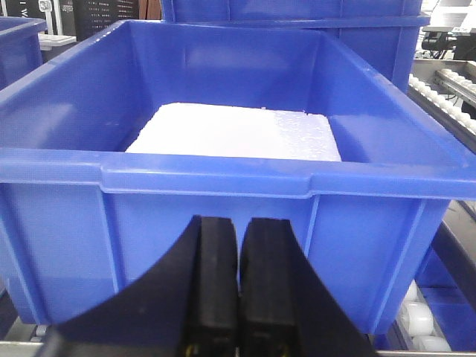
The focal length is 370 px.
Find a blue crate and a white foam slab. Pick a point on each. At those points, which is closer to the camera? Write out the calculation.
Blue crate: at (224, 179), depth ≈ 20.8 cm
White foam slab: at (238, 130), depth ≈ 49.2 cm
Compare the depths: 20.8 < 49.2
Closer to the camera: blue crate
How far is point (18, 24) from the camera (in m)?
0.63
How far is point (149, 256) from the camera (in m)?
0.27
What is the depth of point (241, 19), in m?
0.64
